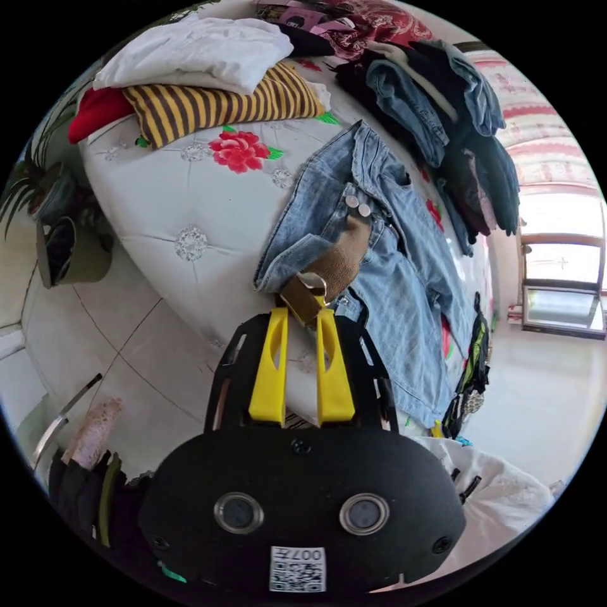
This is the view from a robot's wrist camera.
Q1. Can you measure point (322, 186) to point (422, 195)? (Unit: mm)
A1. roughly 451 mm

Q2. How far from point (256, 202) is point (196, 176)? (Unit: mm)
A2. roughly 91 mm

Q3. Point (422, 195) nearer to the lens than point (182, 288)?
A3. no

Q4. Is point (187, 246) further away from the camera than point (322, 186)?
A4. no

Q5. Say whether point (203, 318) is located less than 80 mm from the camera that shot this.
A5. no

Q6. the camera and point (256, 202) more than 100 mm apart?
A6. yes

